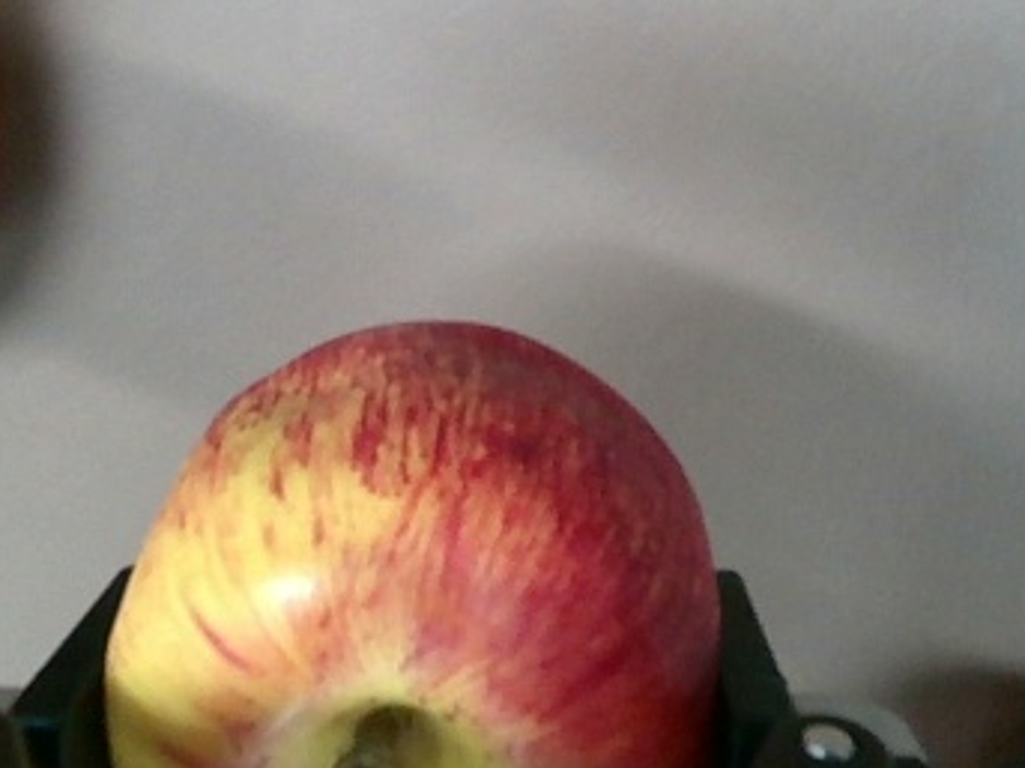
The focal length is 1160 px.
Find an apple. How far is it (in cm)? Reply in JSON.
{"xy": [413, 655], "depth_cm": 10.9}
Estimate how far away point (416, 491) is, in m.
0.111
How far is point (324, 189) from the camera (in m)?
0.253
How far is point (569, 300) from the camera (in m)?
0.253
